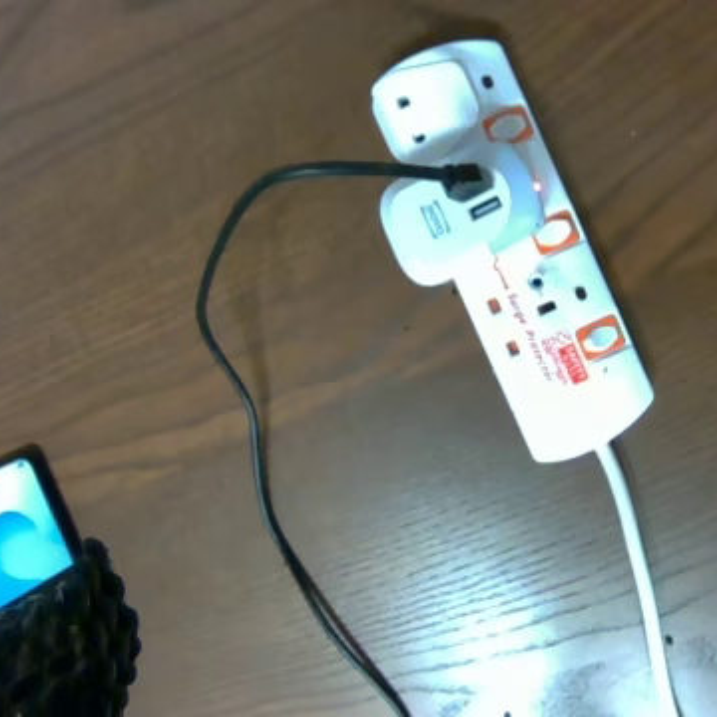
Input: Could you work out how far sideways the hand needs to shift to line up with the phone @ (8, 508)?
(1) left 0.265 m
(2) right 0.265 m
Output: (1)
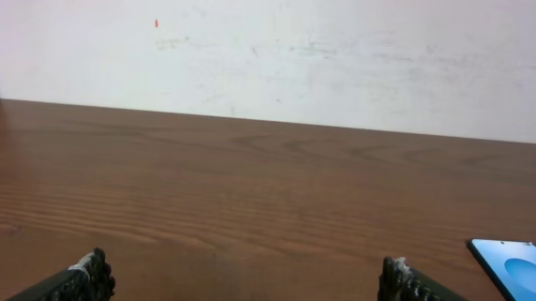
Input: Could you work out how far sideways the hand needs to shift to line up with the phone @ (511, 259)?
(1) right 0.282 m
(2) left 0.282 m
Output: (1)
